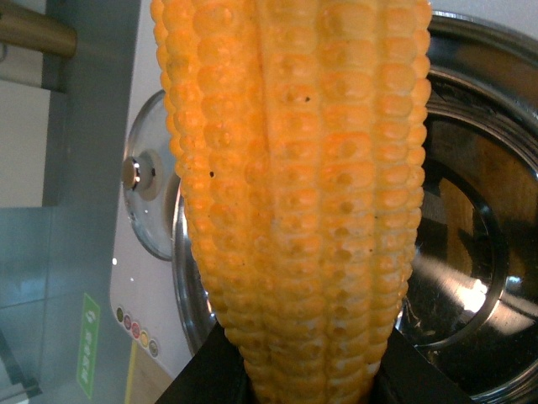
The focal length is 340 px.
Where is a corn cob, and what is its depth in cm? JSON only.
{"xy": [294, 194], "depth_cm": 5.5}
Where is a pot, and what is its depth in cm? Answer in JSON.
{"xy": [471, 253], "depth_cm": 20.6}
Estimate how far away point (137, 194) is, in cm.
44.7
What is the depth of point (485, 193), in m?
0.197
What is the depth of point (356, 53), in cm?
5.3
